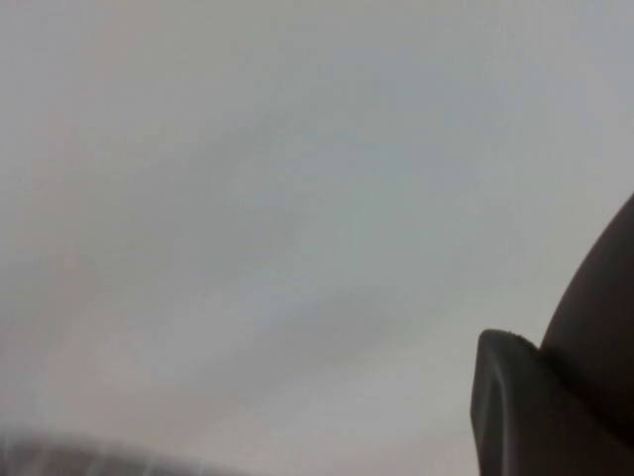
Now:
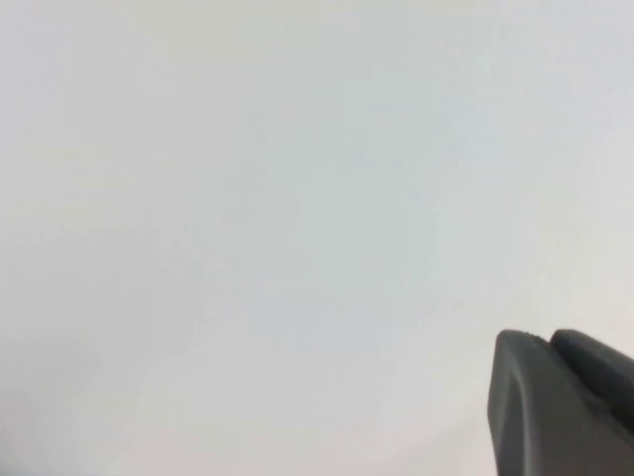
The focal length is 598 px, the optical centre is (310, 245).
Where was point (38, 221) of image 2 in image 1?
out of view
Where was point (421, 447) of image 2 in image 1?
[429, 437]
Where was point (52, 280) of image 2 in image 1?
out of view
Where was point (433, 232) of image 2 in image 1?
[476, 183]
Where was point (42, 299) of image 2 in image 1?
out of view
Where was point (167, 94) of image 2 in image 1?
out of view
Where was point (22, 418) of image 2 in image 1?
out of view
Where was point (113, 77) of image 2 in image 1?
out of view
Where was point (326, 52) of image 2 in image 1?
out of view
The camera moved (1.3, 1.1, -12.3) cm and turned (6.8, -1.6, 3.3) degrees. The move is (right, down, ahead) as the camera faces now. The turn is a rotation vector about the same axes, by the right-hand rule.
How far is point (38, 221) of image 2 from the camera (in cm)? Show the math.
Match in image 1: out of view, so can't triangulate
Depth ≈ 55.1 cm
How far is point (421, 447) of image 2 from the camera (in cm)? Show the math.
Match in image 1: (429, 437)
Lens distortion: small
With the camera's turn undone = (429, 437) rotated by (-6.8, 1.6, -3.3) degrees = (466, 512)
Disparity in y = 512 - 447 = 65 px
Pixels from centre = 512 - 245 = 267 px
Depth = (focal length · move down - pixels from centre · move ahead) / disparity = (598 · 1.1 - 267 · (-12.3)) / 65 = (657.8 - (-3284.1)) / 65 = 3941.9 / 65 = 60.6 cm
